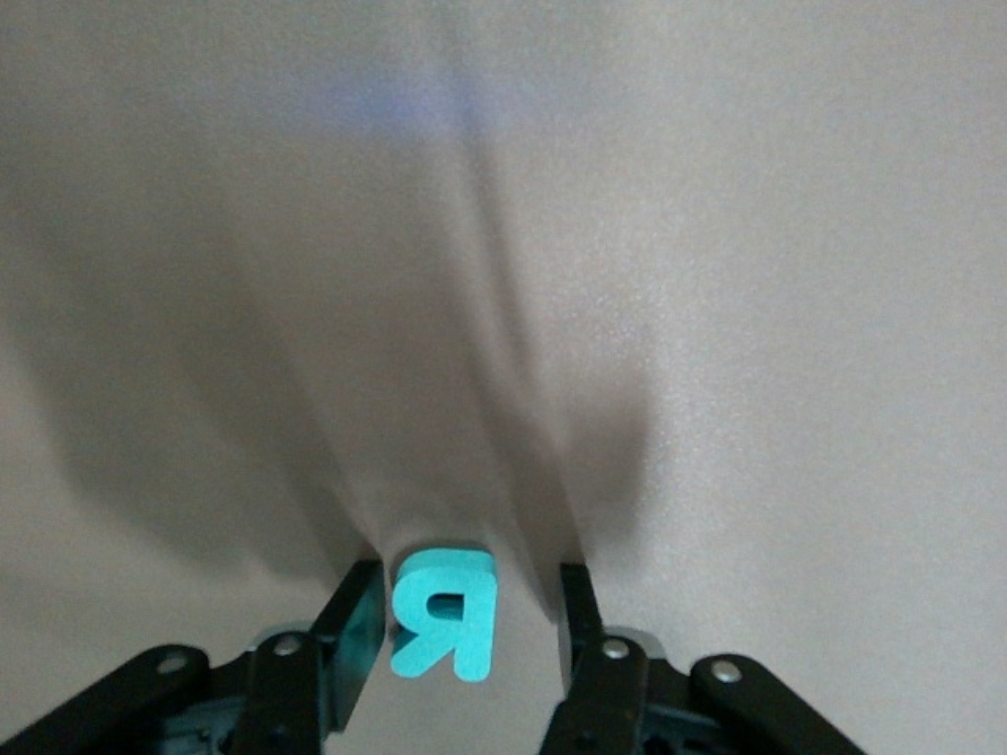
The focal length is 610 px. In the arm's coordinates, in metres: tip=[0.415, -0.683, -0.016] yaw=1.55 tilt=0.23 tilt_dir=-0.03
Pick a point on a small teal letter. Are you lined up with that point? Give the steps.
Small teal letter: pixel (446, 585)
Spot straight below the gripper: (470, 614)
Error right in the picture ≈ -0.004 m
Error up in the picture ≈ 0.021 m
Picture right, in the arm's axes = (cos(yaw), sin(yaw)) = (cos(1.55), sin(1.55)) = (0.021, 1.000)
Picture up, in the arm's axes = (-sin(yaw), cos(yaw)) = (-1.000, 0.021)
Move = error right · picture right + error up · picture up = -0.004 · (0.021, 1.000) + 0.021 · (-1.000, 0.021) = (-0.021, -0.004) m
New position = tip + move = (0.415, -0.683) + (-0.021, -0.004) = (0.394, -0.687) m
Length of the move = √((-0.021)² + (-0.004)²) = 0.021 m
Lined up (within 0.02 m)? 0.021 ≥ 0.02, so no
